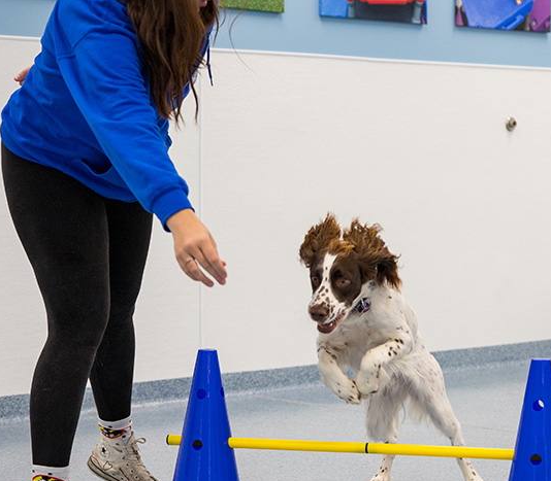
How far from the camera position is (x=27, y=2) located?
364 centimetres

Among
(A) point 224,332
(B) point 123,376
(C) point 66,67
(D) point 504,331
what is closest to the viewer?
(C) point 66,67

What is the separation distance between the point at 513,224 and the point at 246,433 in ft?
6.94

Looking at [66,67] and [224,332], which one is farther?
[224,332]

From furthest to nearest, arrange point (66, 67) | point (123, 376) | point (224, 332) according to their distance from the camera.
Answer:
point (224, 332), point (123, 376), point (66, 67)

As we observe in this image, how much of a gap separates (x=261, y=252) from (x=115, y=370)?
1.85 meters

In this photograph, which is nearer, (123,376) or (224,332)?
(123,376)

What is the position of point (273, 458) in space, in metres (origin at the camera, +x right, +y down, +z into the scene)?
(0.00, 0.65, 3.09)

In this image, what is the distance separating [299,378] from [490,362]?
1049mm

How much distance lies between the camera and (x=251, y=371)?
4.23 metres

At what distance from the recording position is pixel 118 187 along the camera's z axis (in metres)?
2.15

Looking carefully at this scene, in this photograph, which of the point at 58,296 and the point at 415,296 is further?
the point at 415,296

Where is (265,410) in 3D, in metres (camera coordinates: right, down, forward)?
(-0.04, 0.63, 3.85)

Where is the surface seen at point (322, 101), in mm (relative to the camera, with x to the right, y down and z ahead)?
(198, -586, 4373)

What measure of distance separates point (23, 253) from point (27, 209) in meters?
1.58

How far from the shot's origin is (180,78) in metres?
1.96

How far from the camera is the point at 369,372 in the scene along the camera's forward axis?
244cm

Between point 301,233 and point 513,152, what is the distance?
1.26 m

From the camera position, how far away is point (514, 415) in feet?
12.2

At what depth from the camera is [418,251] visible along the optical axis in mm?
4665

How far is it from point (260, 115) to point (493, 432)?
62.0 inches

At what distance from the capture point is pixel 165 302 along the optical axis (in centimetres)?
399

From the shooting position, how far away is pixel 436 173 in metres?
4.72
